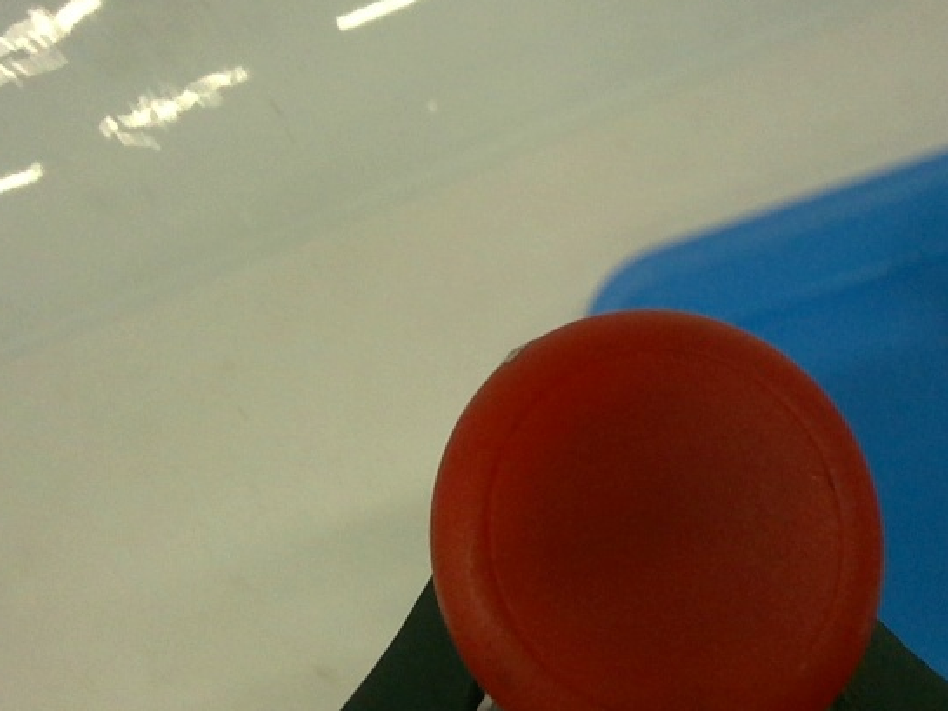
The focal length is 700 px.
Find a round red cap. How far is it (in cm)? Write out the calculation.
Pixel: (654, 532)
Opposite edges: (432, 524), (881, 524)
Size in the image = 881 - 432 = 449 px
Physical size ≈ 3.9 cm
Distance = focal length * physical size / size in the image = 700 * 3.9 / 449 = 6.1 cm
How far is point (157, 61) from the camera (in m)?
0.369
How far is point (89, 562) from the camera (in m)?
0.312
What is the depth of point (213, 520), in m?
0.301
